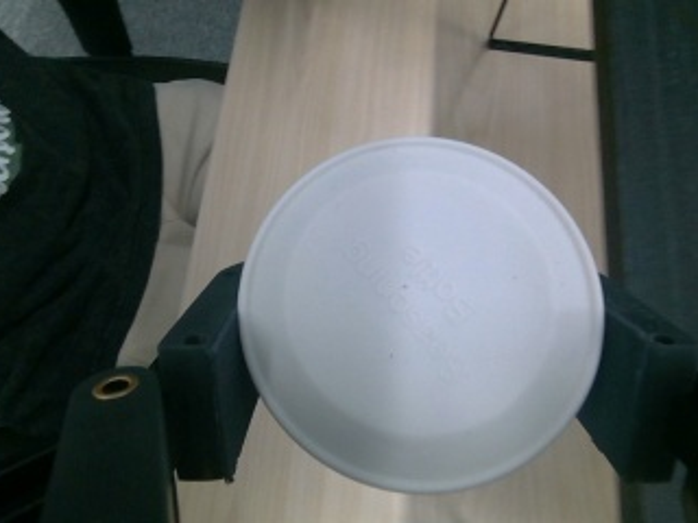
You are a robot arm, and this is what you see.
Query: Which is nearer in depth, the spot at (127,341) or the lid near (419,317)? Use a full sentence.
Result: When the spot at (127,341) and the lid near (419,317) are compared by distance to the camera, the closer is the lid near (419,317).
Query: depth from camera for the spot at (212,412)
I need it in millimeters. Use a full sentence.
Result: In camera coordinates, the spot at (212,412) has a depth of 75 millimeters.
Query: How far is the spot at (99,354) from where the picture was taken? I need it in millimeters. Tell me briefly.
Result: The depth at the spot at (99,354) is 442 millimeters.
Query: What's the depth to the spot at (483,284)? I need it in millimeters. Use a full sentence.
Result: The distance between the lens and the spot at (483,284) is 83 millimeters.
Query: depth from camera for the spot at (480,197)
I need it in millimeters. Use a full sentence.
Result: From the lens, the spot at (480,197) is about 85 millimeters away.
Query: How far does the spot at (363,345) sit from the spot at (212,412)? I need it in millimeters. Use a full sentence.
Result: Measured point to point, the spot at (212,412) and the spot at (363,345) are 27 millimeters apart.
